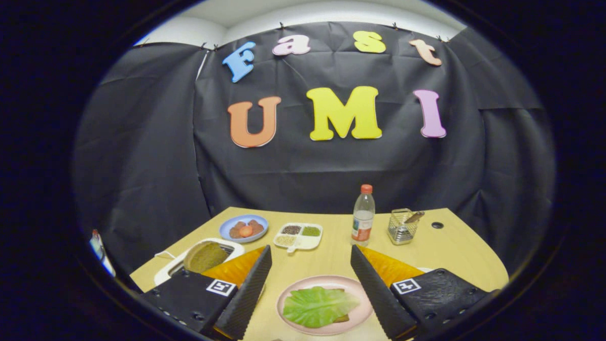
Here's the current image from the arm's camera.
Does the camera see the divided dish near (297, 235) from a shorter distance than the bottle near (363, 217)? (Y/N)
N.

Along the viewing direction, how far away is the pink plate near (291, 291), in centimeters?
26.0

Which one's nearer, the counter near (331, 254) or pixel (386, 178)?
counter near (331, 254)

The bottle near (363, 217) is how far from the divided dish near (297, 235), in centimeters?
24.6

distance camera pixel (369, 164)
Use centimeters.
76.4

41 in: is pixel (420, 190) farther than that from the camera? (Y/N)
N.

